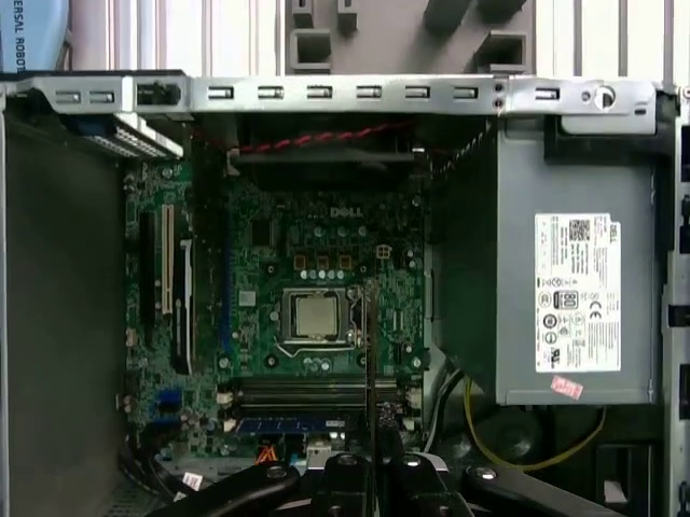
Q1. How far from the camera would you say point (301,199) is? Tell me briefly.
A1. Around 34.8 centimetres.

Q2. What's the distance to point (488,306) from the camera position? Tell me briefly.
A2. 21.9 centimetres.

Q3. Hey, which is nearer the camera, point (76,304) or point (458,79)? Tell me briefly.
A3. point (458,79)

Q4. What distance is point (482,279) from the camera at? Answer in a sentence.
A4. The depth is 22.9 centimetres.

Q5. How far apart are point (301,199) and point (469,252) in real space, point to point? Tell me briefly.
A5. About 15.1 centimetres apart.

